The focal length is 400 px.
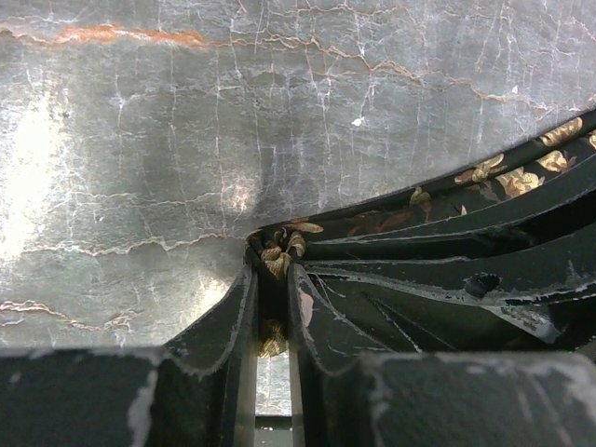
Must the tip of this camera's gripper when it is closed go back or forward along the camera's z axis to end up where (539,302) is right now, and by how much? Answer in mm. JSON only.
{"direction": "back", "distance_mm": 51}

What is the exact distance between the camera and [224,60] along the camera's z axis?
0.167 metres

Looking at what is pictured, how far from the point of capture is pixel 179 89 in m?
0.163

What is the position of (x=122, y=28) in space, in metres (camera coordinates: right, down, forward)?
(-0.067, -0.075, 0.149)

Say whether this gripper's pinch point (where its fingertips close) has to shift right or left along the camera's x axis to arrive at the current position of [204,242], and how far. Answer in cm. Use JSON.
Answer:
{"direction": "left", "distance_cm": 3.3}

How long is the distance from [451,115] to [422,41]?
0.043m

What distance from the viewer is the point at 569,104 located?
0.258 metres

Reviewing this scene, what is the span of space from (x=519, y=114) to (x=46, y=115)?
245 mm

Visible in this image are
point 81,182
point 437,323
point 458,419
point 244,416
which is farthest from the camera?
point 81,182

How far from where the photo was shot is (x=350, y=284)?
15.0 centimetres

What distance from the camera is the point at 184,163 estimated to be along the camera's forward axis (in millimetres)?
170

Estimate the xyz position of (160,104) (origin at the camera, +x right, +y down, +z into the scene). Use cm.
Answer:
(-5.6, -4.8, 16.1)

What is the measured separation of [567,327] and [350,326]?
0.181 feet

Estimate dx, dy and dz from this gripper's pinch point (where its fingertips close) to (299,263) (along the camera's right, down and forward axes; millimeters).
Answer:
(10, -3, 11)

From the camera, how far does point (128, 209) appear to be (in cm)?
16.4

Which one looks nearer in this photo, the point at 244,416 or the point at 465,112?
the point at 244,416

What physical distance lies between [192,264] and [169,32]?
0.319 ft

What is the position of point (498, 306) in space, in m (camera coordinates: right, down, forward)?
(0.051, 0.021, 0.105)

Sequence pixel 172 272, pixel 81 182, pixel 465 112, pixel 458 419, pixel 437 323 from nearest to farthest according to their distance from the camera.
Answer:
pixel 458 419 < pixel 437 323 < pixel 81 182 < pixel 172 272 < pixel 465 112

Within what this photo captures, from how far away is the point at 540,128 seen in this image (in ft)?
0.826

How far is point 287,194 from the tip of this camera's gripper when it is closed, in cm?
5.5

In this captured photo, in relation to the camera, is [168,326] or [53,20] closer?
[53,20]

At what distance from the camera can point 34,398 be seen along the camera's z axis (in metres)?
0.030

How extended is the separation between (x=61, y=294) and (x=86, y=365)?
0.500 feet

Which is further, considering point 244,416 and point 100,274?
point 100,274

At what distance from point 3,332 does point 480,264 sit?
178 mm

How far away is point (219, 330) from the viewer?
8.6 centimetres
